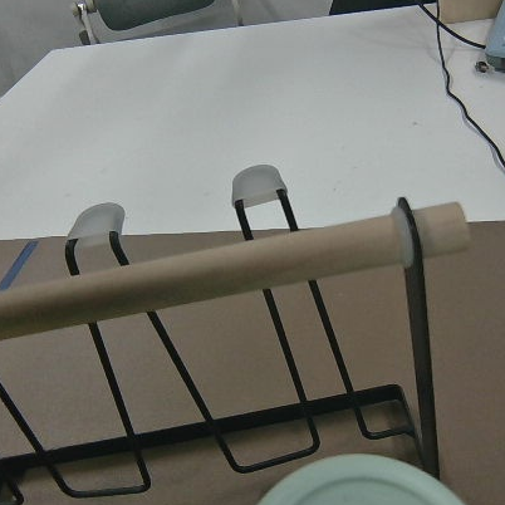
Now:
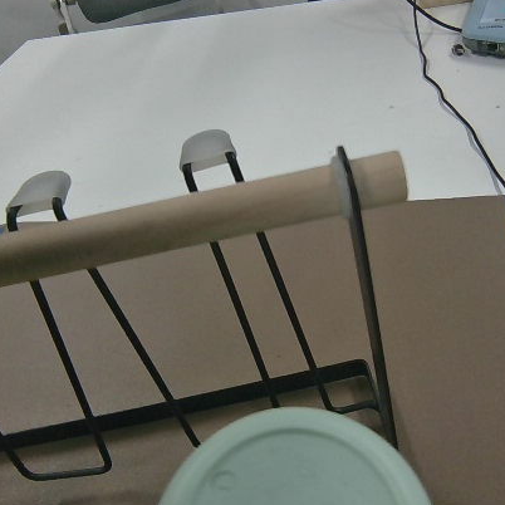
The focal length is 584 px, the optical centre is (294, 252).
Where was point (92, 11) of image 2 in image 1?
[112, 20]
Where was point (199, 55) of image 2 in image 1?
[222, 68]
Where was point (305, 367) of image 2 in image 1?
[342, 390]
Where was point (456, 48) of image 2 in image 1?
[479, 65]
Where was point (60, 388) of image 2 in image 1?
[97, 405]
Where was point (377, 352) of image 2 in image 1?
[424, 388]
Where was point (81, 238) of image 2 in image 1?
[150, 282]
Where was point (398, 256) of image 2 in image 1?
[429, 280]
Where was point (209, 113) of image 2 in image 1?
[233, 127]
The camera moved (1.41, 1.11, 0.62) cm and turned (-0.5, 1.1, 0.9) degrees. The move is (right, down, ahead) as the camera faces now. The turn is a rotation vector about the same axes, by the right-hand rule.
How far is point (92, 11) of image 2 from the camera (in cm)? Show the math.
Match in image 1: (112, 20)
Lens distortion: small
Without the rotation = (112, 20) rotated by (0.5, -1.1, -0.9) degrees = (95, 16)
Shift in y = 16 - 11 = 5 px, too small to triangulate
Depth: about 206.5 cm
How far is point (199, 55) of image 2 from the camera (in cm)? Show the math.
Match in image 1: (222, 68)
Lens distortion: small
Without the rotation = (222, 68) rotated by (0.5, -1.1, -0.9) degrees = (207, 63)
Shift in x = 207 - 199 = 8 px, too small to triangulate
Depth: about 94.8 cm
